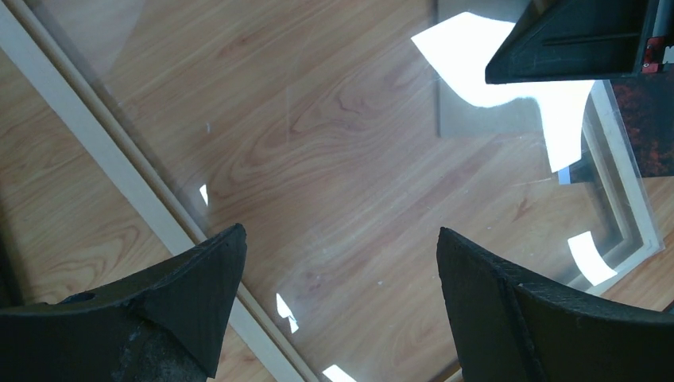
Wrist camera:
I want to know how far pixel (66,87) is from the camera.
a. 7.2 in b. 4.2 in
a.
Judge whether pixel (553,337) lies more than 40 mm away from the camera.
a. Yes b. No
a.
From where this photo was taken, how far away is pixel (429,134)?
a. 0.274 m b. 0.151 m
a.
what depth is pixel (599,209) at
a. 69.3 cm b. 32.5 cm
b.
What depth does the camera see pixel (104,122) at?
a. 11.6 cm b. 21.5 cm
b.
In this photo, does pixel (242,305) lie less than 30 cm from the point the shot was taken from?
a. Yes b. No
a.
